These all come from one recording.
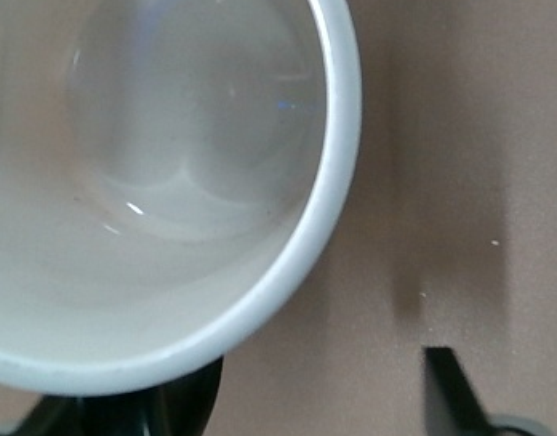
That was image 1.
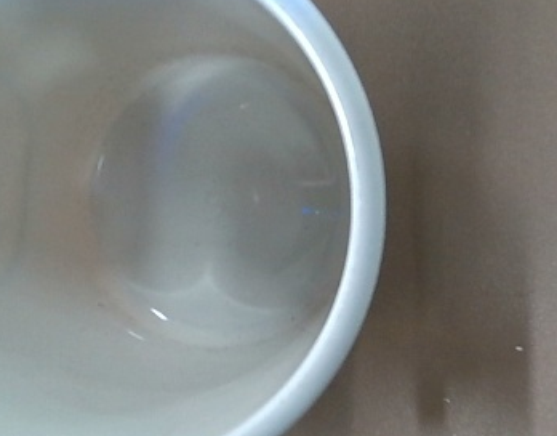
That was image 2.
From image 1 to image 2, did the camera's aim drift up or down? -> Up.
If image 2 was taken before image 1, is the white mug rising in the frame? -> Yes.
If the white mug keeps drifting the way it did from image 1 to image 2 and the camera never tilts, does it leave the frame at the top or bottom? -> Bottom.
